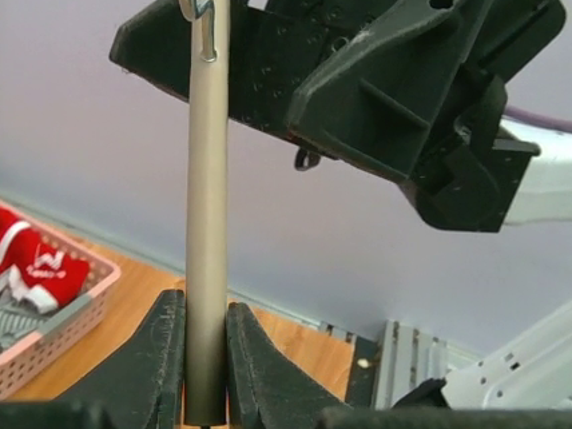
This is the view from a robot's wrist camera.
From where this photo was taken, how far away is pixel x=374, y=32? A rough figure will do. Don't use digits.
one hundred ninety-five millimetres
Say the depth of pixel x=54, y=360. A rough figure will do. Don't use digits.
six hundred eight millimetres
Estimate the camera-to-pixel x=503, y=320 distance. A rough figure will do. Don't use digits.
eight hundred forty-nine millimetres
